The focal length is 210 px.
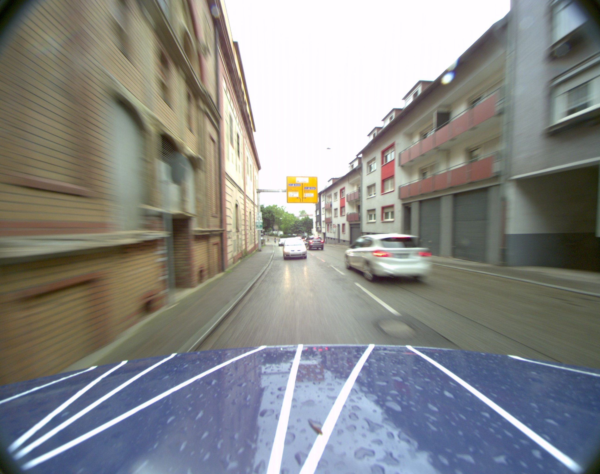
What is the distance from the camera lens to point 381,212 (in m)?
21.3

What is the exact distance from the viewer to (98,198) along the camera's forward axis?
9.18 ft

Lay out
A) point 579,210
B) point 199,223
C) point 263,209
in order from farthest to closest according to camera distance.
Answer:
point 263,209 → point 579,210 → point 199,223

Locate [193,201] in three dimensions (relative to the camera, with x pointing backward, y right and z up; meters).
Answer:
(-6.95, -3.55, 1.23)

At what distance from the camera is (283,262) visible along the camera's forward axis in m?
14.3

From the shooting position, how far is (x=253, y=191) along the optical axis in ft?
72.2

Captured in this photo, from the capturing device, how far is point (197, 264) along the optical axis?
6.49m

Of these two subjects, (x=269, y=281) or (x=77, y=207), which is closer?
(x=77, y=207)

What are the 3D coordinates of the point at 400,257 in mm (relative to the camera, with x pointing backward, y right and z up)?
(-5495, 2592, -478)

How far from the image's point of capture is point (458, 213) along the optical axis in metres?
12.2

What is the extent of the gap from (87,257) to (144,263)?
1.52 meters

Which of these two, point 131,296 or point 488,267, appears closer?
point 131,296

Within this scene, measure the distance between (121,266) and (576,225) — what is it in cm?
1614

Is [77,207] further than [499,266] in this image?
No

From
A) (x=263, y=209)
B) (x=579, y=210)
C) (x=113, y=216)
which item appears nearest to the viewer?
(x=113, y=216)

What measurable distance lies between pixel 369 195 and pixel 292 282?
19.8 meters

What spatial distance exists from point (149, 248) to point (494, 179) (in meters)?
13.6

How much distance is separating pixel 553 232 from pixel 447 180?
5.09 meters

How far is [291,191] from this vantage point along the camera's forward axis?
2304 cm

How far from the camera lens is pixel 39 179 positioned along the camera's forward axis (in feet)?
7.06

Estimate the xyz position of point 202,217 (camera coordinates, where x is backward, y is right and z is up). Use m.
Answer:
(-7.10, -3.32, 0.74)

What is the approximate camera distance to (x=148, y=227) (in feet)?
13.4

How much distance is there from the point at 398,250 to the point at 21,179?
250 inches
